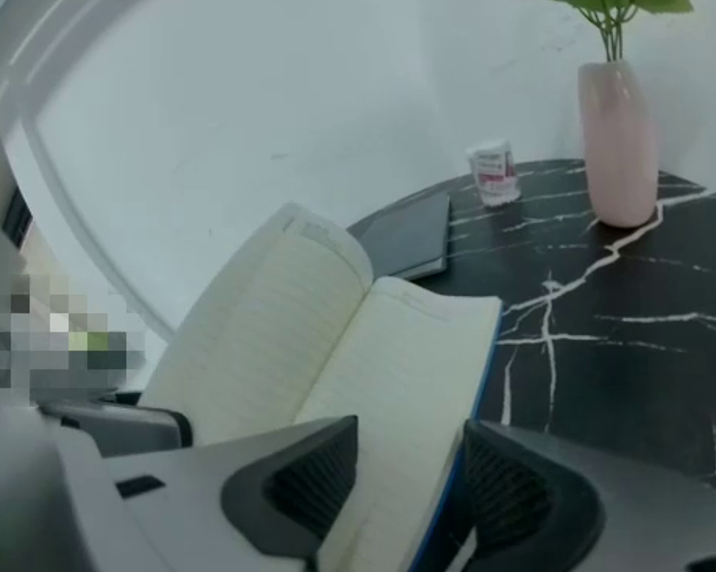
Query: Could you estimate how far the spot at (392, 120) is from the camera? (in centimeters) Format: JSON
Result: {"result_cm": 53.0}
Query: Depth to the spot at (443, 159), please. (in centimeters) Format: JSON
Result: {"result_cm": 57.6}
Query: I'd like the distance from the camera to the spot at (434, 128). (in centimeters) Format: JSON
Result: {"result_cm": 54.4}
